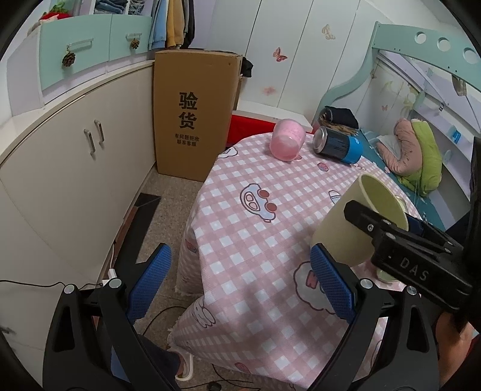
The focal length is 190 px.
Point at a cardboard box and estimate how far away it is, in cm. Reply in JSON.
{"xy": [196, 84], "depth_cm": 78.7}
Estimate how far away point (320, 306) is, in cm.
16.0
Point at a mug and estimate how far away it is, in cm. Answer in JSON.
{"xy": [349, 246], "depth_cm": 14.4}
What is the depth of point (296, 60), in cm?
120.5
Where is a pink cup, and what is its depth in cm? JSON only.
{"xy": [288, 139], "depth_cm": 30.2}
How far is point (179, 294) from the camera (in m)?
0.724
